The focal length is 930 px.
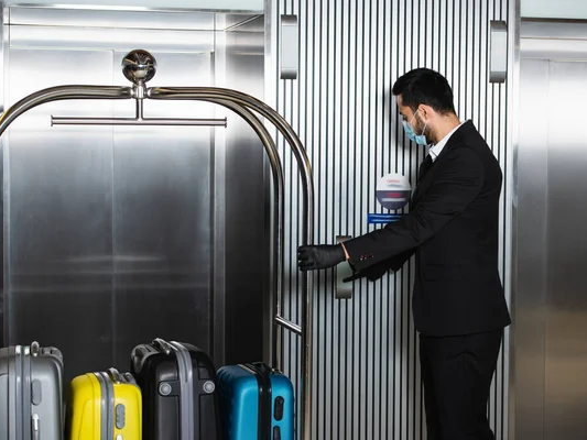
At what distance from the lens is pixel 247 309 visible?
179 inches

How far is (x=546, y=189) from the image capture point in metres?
4.86

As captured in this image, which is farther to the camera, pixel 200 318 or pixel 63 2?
pixel 200 318

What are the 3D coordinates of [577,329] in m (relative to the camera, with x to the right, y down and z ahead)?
(1.51, 0.58, 4.92)

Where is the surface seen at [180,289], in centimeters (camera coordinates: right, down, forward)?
(-58, 36, 480)

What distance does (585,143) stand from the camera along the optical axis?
4.86m

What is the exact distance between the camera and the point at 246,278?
455 cm

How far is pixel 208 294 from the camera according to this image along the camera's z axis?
4.84 metres

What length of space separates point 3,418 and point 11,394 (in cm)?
8

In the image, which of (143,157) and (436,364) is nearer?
(436,364)

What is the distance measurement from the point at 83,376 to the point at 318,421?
1.48m

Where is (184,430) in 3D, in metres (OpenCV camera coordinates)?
(-0.37, 0.72, 3.17)

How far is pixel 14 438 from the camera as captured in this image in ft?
10.1

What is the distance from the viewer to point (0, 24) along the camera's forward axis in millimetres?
4050

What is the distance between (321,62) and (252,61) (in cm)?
33

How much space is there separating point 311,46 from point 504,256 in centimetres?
137

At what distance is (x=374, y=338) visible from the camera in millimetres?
4424

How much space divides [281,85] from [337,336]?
1201 mm

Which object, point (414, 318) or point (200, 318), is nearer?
point (414, 318)

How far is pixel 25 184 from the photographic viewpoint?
15.1ft

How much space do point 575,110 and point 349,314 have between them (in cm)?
165
